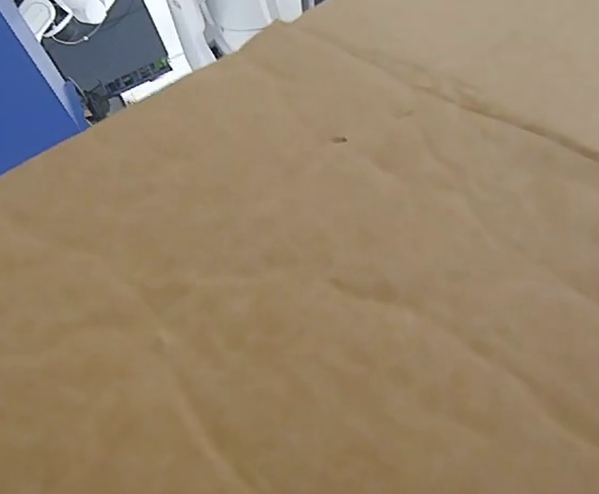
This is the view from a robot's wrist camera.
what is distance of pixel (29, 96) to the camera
1.000 meters

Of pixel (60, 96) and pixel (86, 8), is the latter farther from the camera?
yes

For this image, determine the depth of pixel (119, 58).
5.727 meters

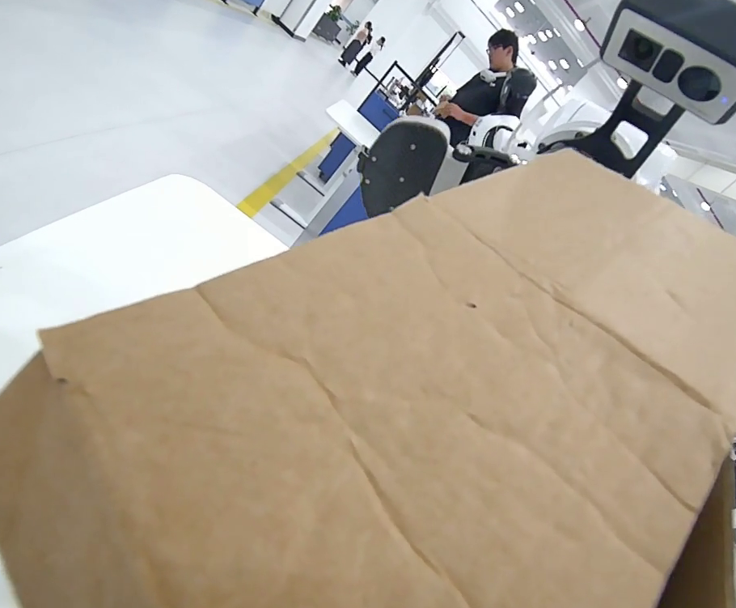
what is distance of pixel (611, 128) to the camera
0.223 meters

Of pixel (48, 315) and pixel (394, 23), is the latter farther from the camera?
yes

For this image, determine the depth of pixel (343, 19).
6.115 meters

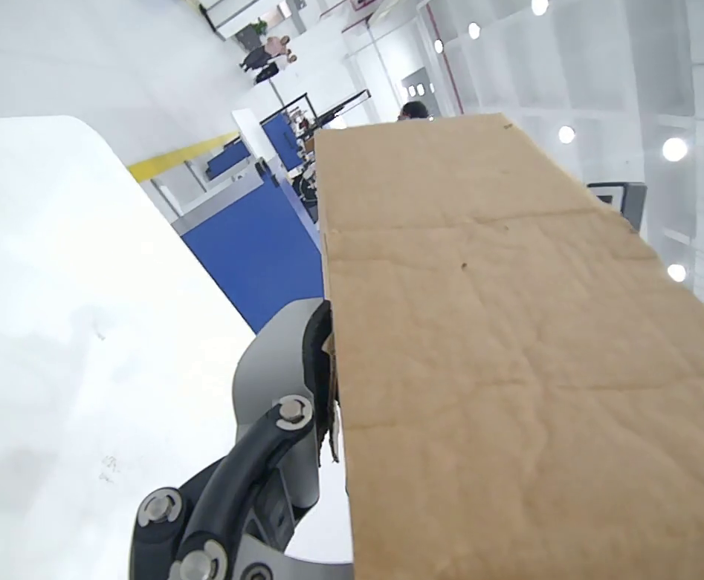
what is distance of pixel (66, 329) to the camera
0.311 meters

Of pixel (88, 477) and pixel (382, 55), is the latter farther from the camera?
yes

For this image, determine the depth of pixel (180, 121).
3.025 meters

